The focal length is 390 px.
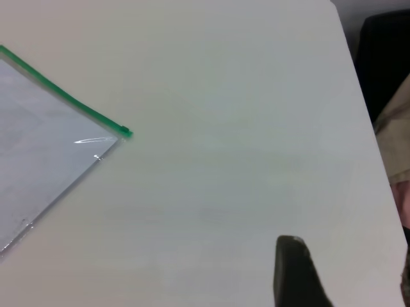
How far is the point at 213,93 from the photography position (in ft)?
1.938

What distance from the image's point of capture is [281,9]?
0.697 metres

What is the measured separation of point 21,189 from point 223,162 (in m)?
0.260

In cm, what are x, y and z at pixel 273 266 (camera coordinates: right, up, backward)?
(8.3, -12.8, -45.4)

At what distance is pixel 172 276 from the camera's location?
448 mm

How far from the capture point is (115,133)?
21.28 inches

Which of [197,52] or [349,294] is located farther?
[197,52]

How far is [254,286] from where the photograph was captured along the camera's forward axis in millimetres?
447

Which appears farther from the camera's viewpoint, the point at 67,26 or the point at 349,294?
the point at 67,26

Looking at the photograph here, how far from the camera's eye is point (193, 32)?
2.148 ft

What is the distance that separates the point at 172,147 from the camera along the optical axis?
539 millimetres

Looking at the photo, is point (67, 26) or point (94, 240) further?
point (67, 26)

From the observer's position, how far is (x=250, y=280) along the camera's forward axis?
450 mm

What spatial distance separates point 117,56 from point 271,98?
249mm

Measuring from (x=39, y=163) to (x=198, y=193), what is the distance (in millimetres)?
212

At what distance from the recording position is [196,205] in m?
0.496

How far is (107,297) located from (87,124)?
0.238m

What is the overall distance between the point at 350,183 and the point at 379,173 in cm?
4.6

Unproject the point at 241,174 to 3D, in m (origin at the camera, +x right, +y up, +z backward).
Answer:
(0.053, -0.024, -0.523)

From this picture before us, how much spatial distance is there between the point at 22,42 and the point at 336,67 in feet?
1.635

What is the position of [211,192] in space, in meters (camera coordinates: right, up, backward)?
(0.013, -0.047, -0.506)
